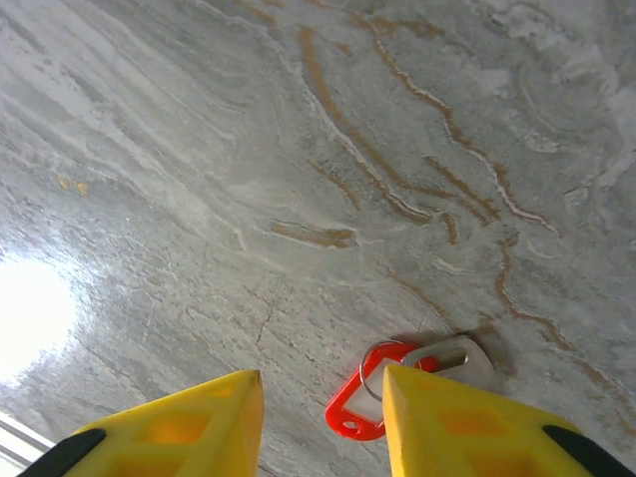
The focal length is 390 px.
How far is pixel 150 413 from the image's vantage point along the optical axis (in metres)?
0.071

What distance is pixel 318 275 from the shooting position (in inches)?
4.44

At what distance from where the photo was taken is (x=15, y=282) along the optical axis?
15.6 centimetres

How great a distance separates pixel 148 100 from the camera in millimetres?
103

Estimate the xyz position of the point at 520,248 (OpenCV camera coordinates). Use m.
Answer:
(0.049, 0.003, 0.093)

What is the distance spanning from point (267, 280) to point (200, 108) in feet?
0.172

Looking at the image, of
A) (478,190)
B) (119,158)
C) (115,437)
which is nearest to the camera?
(115,437)

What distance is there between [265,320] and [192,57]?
0.259 feet

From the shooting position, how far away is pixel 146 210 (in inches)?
4.72

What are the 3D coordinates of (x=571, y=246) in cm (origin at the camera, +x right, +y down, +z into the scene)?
(5.9, 0.2, 9.0)

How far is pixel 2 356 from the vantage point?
18.5 centimetres

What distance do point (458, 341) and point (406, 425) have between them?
0.042 meters

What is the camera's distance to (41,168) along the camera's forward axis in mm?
125

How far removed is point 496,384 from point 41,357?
0.620 ft

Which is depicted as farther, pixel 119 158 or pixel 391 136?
pixel 119 158

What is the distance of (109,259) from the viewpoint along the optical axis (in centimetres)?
13.5

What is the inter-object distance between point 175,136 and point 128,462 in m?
0.078

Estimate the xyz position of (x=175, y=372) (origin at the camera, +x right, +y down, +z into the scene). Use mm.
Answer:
(-56, 53, 153)

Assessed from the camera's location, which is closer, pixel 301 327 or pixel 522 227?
pixel 522 227

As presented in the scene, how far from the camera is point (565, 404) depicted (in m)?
0.109

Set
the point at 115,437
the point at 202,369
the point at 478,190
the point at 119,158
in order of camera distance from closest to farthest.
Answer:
1. the point at 115,437
2. the point at 478,190
3. the point at 119,158
4. the point at 202,369

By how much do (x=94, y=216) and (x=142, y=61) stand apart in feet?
0.182

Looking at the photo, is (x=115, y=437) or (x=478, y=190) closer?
(x=115, y=437)
